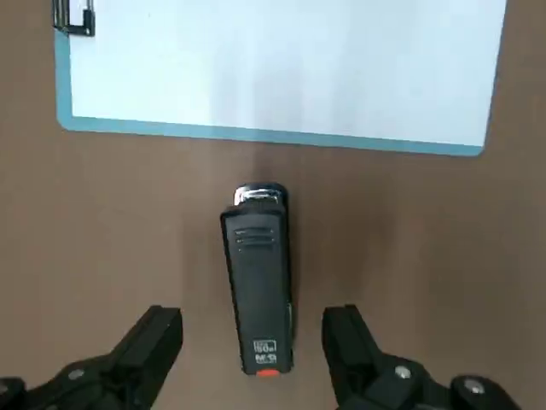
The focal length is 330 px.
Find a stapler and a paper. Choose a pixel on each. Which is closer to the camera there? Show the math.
Stapler: pixel (258, 278), depth ≈ 17.6 cm
Paper: pixel (282, 69), depth ≈ 23.1 cm
Comparison: 17.6 < 23.1
Closer to the camera: stapler
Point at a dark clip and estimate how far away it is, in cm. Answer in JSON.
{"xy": [72, 16], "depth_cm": 22.1}
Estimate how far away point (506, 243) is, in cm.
25.1
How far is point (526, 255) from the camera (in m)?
0.253
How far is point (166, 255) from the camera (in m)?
0.251
